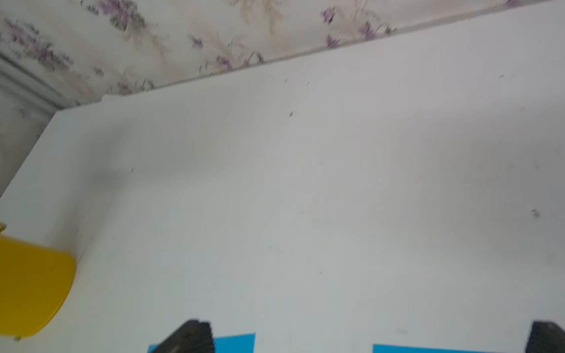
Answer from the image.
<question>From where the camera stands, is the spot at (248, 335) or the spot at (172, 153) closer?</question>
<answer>the spot at (248, 335)</answer>
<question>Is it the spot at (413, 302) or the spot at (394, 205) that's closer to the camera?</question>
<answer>the spot at (413, 302)</answer>
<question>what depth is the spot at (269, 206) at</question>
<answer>35.7cm</answer>
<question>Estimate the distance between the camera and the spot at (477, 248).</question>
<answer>22.7cm</answer>
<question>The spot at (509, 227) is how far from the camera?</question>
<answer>21.9cm</answer>
